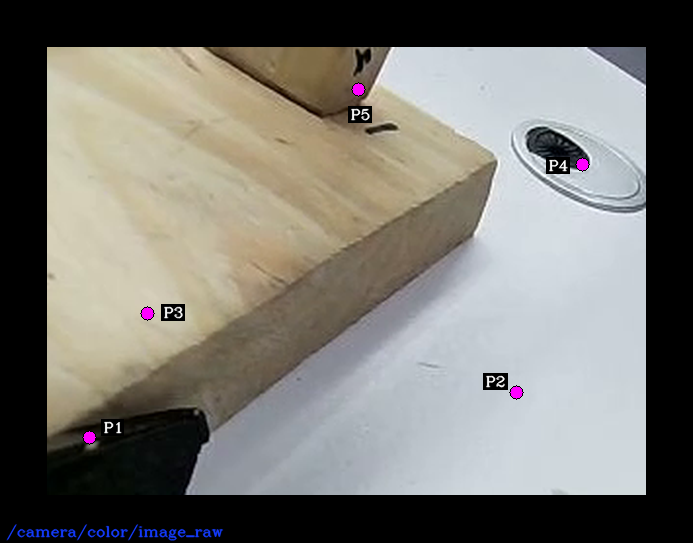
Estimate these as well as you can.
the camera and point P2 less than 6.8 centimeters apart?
Nope.
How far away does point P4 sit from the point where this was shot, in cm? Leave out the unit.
23.5
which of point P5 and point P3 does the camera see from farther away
point P5
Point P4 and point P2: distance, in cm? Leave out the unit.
13.3
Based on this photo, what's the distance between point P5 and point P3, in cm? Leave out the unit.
9.7
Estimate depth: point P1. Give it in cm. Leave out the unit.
7.4
